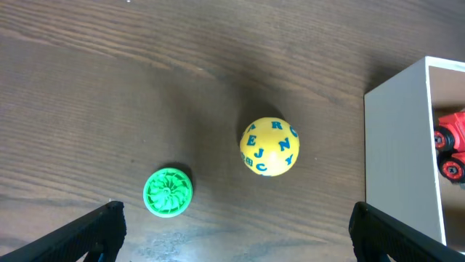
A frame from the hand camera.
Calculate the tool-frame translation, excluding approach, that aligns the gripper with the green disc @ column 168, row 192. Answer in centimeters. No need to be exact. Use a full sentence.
In the end effector's frame, pointing the fingers straight at the green disc @ column 168, row 192 calls for a shift of 7 cm to the left and 10 cm down.
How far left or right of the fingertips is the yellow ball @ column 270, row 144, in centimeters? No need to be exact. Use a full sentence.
The left/right gap between the gripper fingers and the yellow ball @ column 270, row 144 measures 4 cm to the right.
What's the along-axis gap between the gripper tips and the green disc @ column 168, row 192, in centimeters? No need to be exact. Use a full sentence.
Along the gripper's pointing direction, the green disc @ column 168, row 192 lies ahead of the fingertips by 13 cm.
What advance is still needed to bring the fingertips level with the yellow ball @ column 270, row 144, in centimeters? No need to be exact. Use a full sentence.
Projected onto the approach axis, the distance from the fingertips to the yellow ball @ column 270, row 144 comes to 14 cm.
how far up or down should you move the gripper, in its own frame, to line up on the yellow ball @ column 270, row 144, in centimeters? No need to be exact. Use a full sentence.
The up/down offset of the yellow ball @ column 270, row 144 from the tool axis, in the end effector's frame, is 4 cm down.
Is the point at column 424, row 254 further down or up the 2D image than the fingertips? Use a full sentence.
The point at column 424, row 254 is further down in the 2D image.
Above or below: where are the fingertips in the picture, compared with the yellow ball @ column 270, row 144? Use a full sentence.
The fingertips appear below the yellow ball @ column 270, row 144 in the picture.
